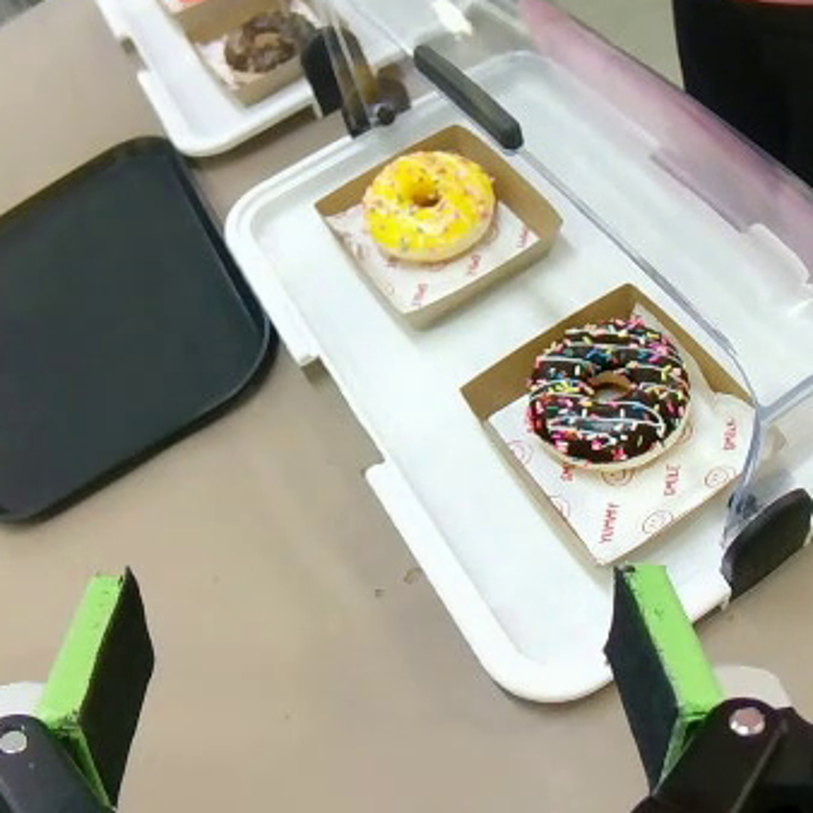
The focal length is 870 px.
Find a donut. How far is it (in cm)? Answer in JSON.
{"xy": [621, 357], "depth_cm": 49.1}
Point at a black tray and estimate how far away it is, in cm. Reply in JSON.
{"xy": [104, 325], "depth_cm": 66.3}
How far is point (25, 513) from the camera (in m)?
0.56
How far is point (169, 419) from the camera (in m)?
0.59
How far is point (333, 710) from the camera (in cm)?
44.6
